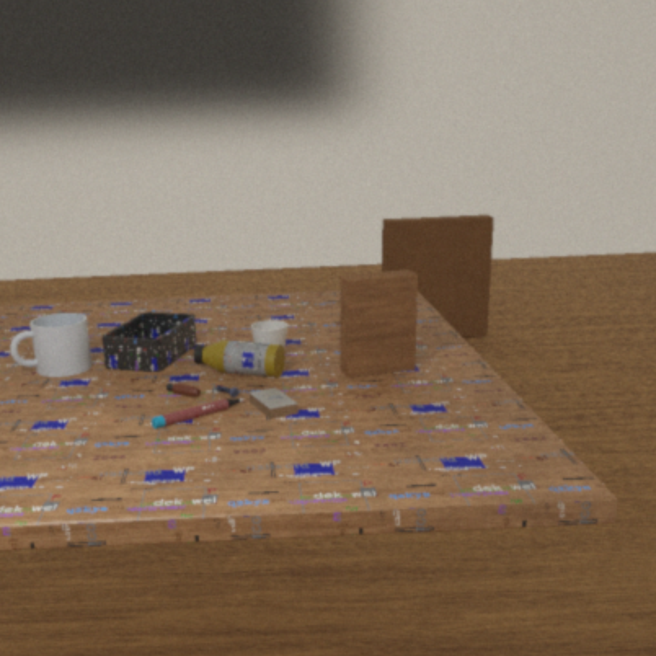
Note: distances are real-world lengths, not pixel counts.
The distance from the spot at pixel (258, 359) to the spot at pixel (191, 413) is 6.7 inches.
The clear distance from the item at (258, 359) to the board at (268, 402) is 2.5 inches.
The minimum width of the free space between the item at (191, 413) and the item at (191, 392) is 2.0 inches.
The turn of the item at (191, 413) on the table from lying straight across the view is 39°.
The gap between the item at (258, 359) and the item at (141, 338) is 2.0 inches.
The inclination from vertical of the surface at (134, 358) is 0°.
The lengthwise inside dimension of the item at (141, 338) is 5.8 inches.
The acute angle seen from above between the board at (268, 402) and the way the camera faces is 28°.
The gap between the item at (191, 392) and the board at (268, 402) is 2.9 inches.
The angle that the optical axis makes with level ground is 16°.
